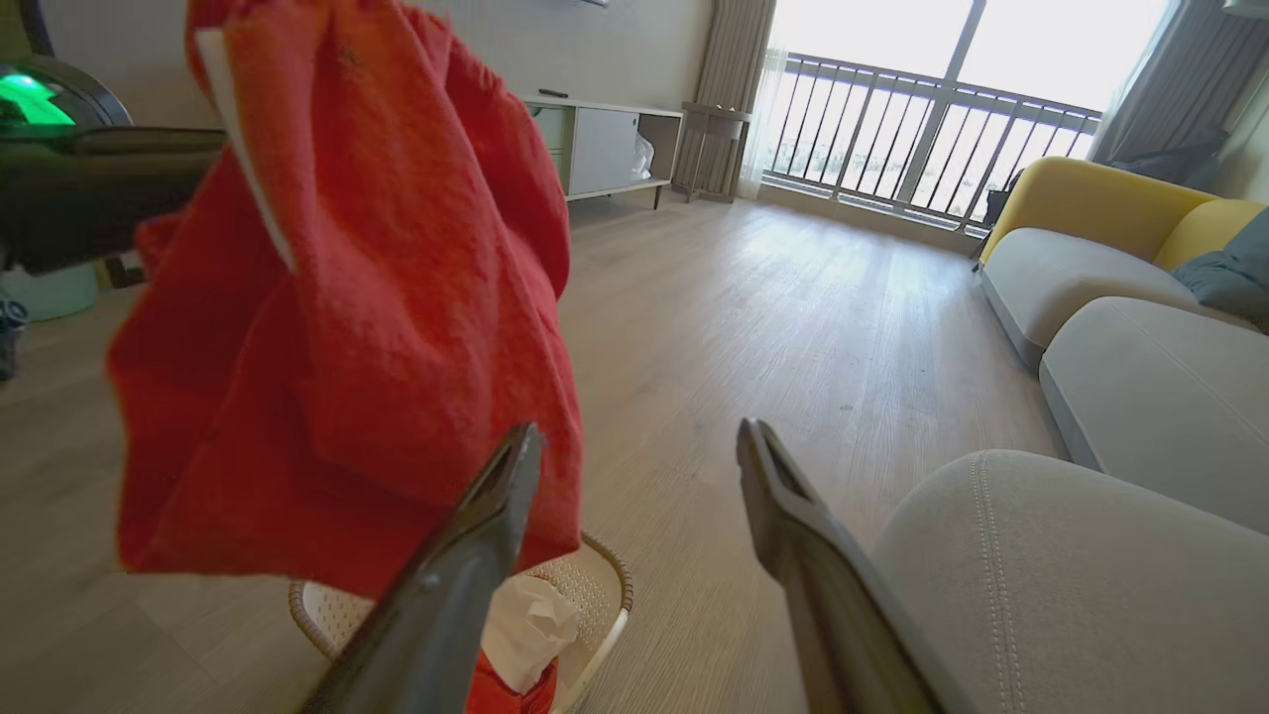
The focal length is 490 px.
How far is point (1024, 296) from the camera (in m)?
1.602
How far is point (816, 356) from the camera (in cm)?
138.1
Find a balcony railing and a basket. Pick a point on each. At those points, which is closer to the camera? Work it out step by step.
Balcony railing: at (900, 140), depth ~ 310.7 cm
Basket: at (588, 573), depth ~ 51.7 cm
Comparison: 51.7 < 310.7
Closer: basket
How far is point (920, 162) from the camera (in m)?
3.090
